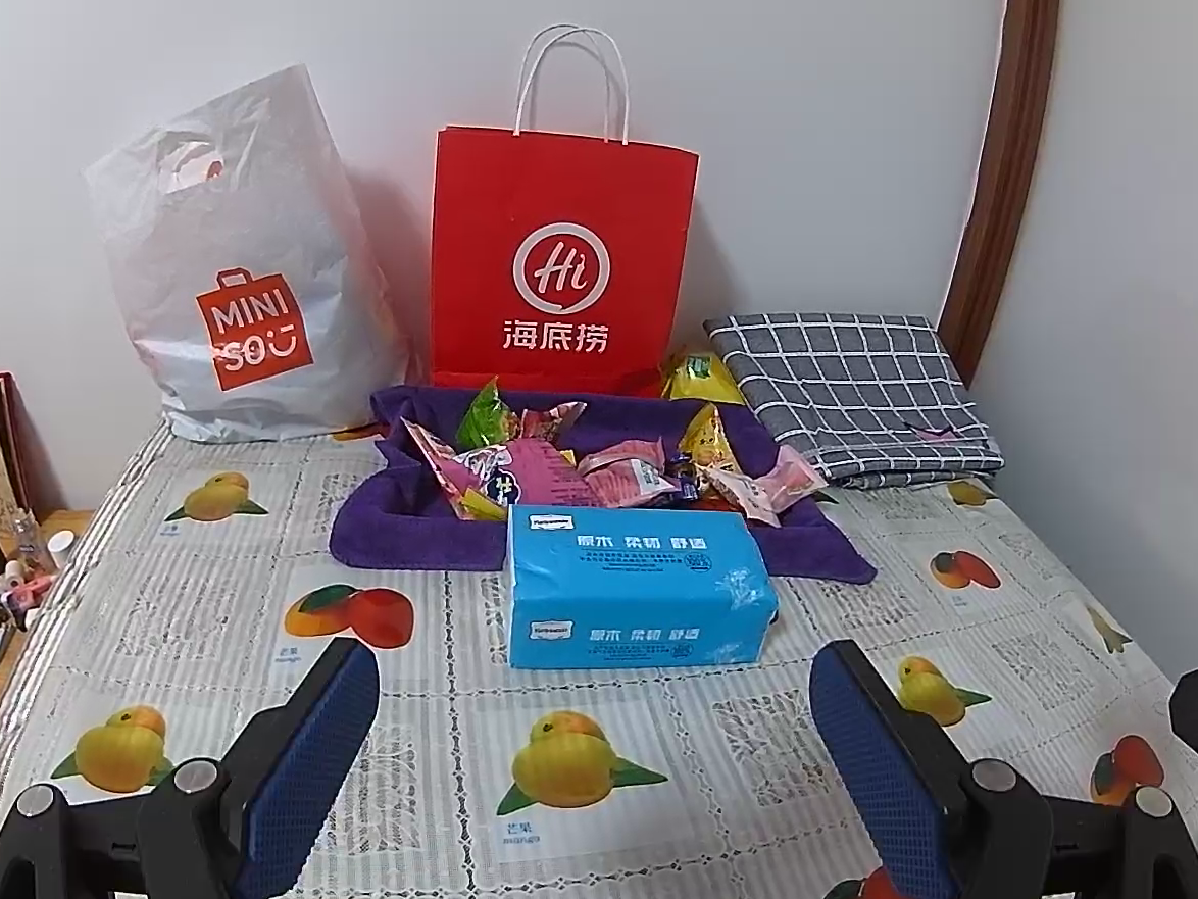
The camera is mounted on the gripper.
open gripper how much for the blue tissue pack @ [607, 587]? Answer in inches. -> ~3.8 inches
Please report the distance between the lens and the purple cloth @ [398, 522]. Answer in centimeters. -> ~39.5 centimeters
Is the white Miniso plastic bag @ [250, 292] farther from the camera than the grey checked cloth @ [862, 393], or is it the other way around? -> the grey checked cloth
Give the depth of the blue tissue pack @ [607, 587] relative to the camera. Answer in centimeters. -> ~33.7 centimeters
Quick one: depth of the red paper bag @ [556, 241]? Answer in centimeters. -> ~51.2 centimeters
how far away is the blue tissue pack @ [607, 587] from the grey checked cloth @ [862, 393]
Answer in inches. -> ~18.3 inches
